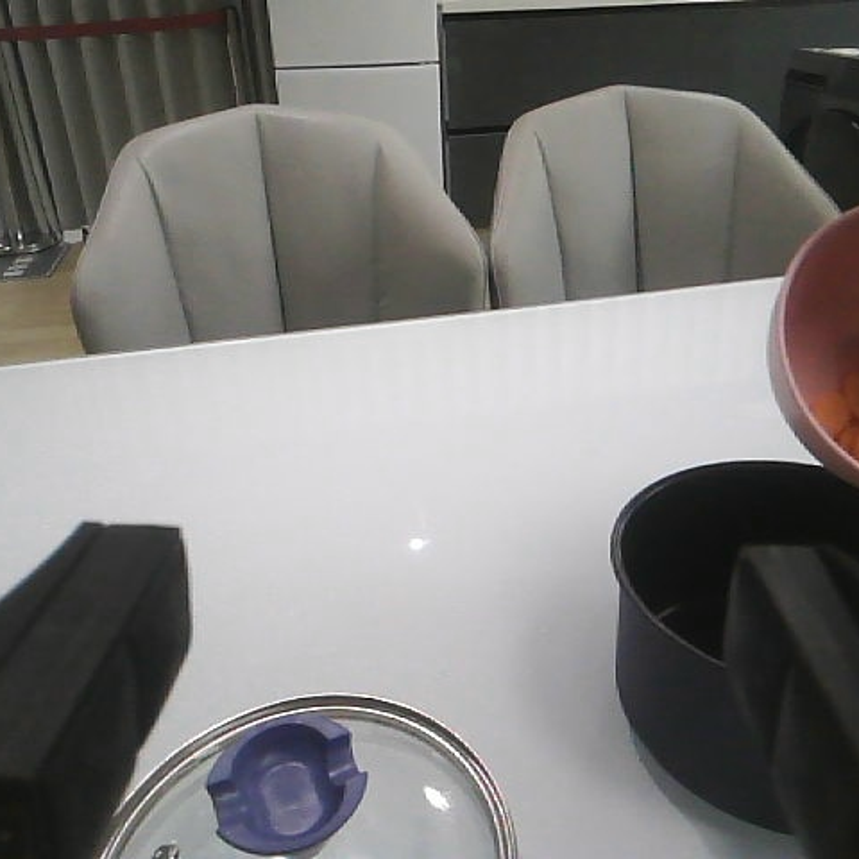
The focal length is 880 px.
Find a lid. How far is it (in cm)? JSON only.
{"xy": [335, 777], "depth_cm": 34.3}
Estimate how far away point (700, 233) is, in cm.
122.2
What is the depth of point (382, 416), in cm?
71.9
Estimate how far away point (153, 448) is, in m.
0.68
